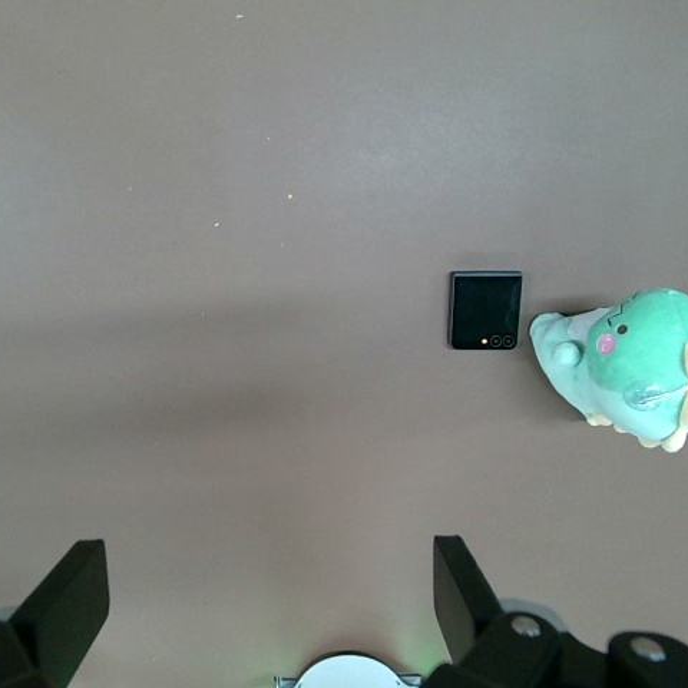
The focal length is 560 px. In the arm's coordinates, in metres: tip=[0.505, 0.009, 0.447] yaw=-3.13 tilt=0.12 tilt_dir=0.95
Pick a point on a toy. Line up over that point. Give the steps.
Toy: pixel (642, 364)
Where the gripper would land: (321, 314)
Error right in the image ≈ 0.256 m
Error up in the image ≈ -0.014 m
Image right, in the arm's axes = (cos(yaw), sin(yaw)) = (cos(-3.13), sin(-3.13)) = (-1.000, -0.012)
Image up, in the arm's axes = (-sin(yaw), cos(yaw)) = (0.012, -1.000)
Move = error right × image right + error up × image up = 0.256 × (-1.000, -0.012) + (-0.014) × (0.012, -1.000) = (-0.256, 0.011) m
Goal = tip + move = (0.505, 0.009) + (-0.256, 0.011) = (0.249, 0.020) m
Length of the move = √((-0.256)² + 0.011²) = 0.256 m
Lined up already (within 0.02 m)? 0.256 ≥ 0.02, so no
